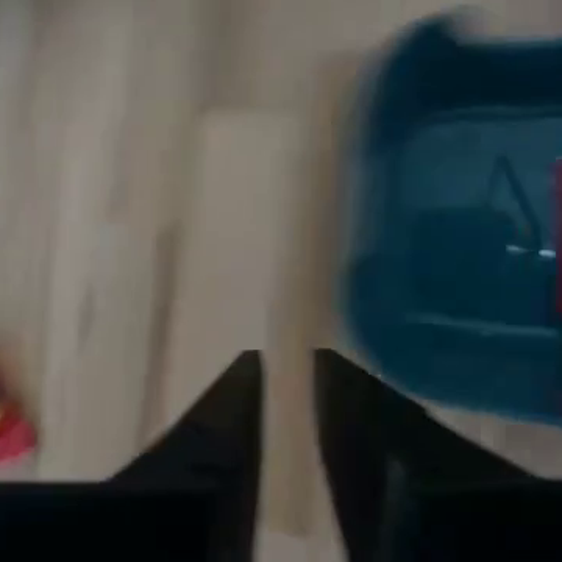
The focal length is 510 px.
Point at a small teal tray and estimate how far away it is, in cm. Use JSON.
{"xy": [478, 110], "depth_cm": 18.2}
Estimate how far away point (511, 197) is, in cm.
18.3
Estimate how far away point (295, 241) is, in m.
0.212
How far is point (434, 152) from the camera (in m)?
0.191
